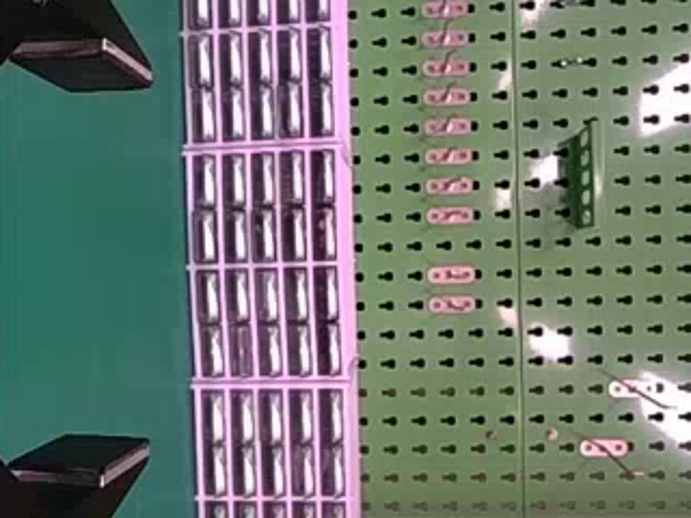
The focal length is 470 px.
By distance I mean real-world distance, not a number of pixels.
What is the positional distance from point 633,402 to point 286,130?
0.704 metres

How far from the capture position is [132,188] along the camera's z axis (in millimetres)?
563

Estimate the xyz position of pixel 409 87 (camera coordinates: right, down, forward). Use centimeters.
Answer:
(10.8, -29.0, 78.4)

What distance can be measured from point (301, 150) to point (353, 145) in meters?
0.169

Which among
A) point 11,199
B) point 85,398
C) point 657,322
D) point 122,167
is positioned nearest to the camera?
point 11,199

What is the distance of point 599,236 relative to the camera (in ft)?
2.441

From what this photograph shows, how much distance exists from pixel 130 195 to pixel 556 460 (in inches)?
29.73

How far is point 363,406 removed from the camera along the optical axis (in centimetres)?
79.6

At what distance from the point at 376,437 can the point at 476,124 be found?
0.559m

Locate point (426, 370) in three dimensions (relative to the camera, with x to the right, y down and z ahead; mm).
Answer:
(138, 189, 782)

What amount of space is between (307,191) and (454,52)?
14.48 inches

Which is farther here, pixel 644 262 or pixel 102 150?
pixel 644 262

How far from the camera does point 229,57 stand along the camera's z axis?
2.178ft

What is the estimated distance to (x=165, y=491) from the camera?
0.608 metres

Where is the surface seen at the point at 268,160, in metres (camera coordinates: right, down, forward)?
(-0.105, -0.136, 0.655)

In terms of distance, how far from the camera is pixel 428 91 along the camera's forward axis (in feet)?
2.557

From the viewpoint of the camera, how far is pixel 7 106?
1.338 ft

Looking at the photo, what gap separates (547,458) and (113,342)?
681 mm

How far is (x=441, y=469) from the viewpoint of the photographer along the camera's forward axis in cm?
77.9

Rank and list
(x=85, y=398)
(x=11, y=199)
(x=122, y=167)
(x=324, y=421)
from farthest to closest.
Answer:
(x=324, y=421)
(x=122, y=167)
(x=85, y=398)
(x=11, y=199)

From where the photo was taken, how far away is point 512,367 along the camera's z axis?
30.03 inches
